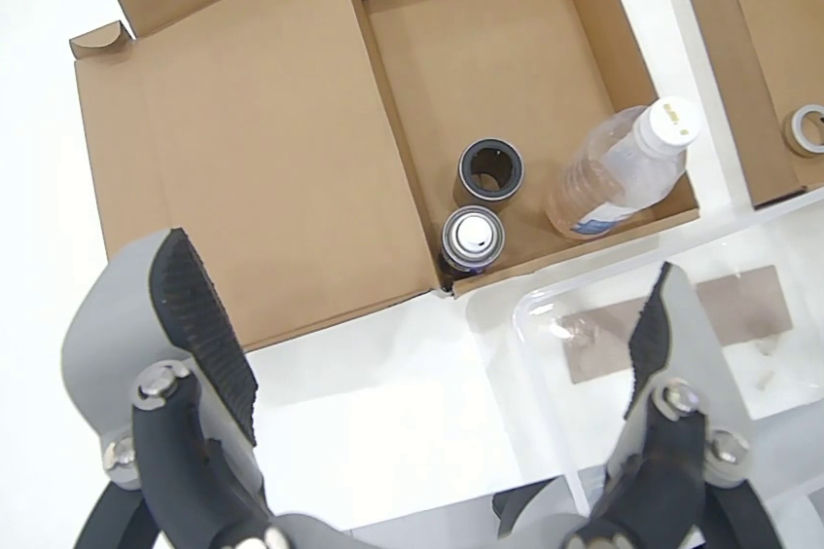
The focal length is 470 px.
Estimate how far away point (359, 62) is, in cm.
37.7
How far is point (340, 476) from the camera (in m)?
0.39
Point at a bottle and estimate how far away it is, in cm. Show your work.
Position in the image: (630, 161)
Edge pixels: (598, 127), (650, 205)
Size in the image = sqrt((650 - 598)^2 + (205 - 127)^2) = 94 px
Actual size: about 6.1 cm
Distance from the camera = focal length * actual size / size in the image = 470 * 6.1 / 94 = 30.5 cm
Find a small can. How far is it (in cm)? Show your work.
Position in the image: (471, 236)
Edge pixels: (461, 207), (478, 272)
Size in the image = sqrt((478 - 461)^2 + (272 - 207)^2) = 67 px
Actual size: about 4.7 cm
Distance from the camera = focal length * actual size / size in the image = 470 * 4.7 / 67 = 33.0 cm
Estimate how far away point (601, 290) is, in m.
0.42
